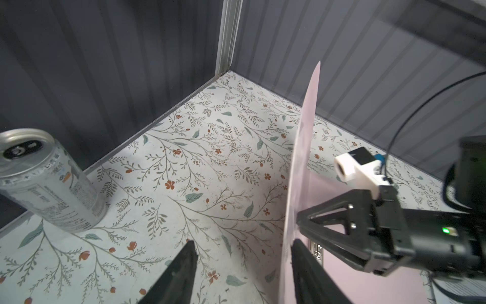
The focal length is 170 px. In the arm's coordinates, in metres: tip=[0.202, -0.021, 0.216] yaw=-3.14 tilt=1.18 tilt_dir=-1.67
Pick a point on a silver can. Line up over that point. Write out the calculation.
Silver can: pixel (44, 178)
Spot straight below the gripper: (207, 287)
Gap right in the image: about -0.176 m
Gap up in the image: about 0.068 m
Image right, in the arm's axes = (cos(yaw), sin(yaw)) = (cos(-3.14), sin(-3.14)) = (-1.000, -0.002)
Image up, in the arm's axes = (-sin(yaw), cos(yaw)) = (0.002, -1.000)
Move = gap right * image right + gap up * image up = -0.176 * (-1.000, -0.002) + 0.068 * (0.002, -1.000) = (0.176, -0.068) m
New position = tip + move = (0.202, -0.021) + (0.176, -0.068) = (0.378, -0.089) m
Length of the move = sqrt(0.176^2 + (-0.068)^2) = 0.189 m
Lined up to begin with (within 0.02 m)? 0.189 >= 0.02, so no
